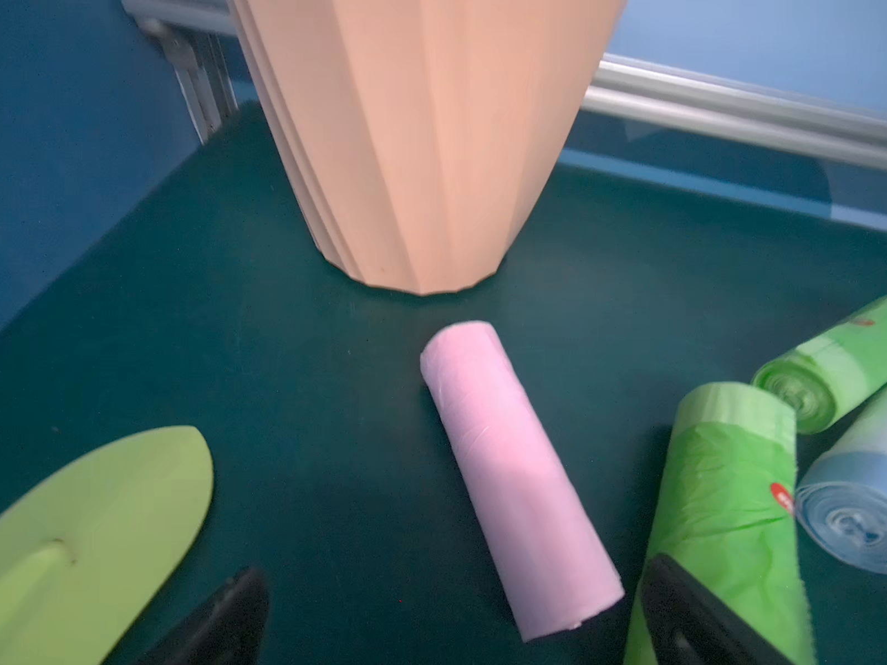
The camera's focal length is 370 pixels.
<question>What's the forward offset of the green roll at pixel column 723, row 527 from the fingertips along the tool axis? Measure in inches.</question>
<answer>approximately 1.4 inches</answer>
<question>How much further along its pointing direction must the tool tip go to reach the level of the pink roll at pixel column 560, row 578? Measure in inches.</question>
<answer>approximately 0.8 inches</answer>
<question>Check the wrist cam and decide if the hand goes up or down to aim at the pink roll at pixel column 560, row 578.</question>
<answer>down</answer>
<question>Left/right offset of the pink roll at pixel column 560, row 578 with respect to the end effector? Measure in inches.</question>
<answer>1.5 inches to the right</answer>
<question>Is the green roll at pixel column 723, row 527 located on the left relative to the gripper in this image?</question>
<answer>nope</answer>
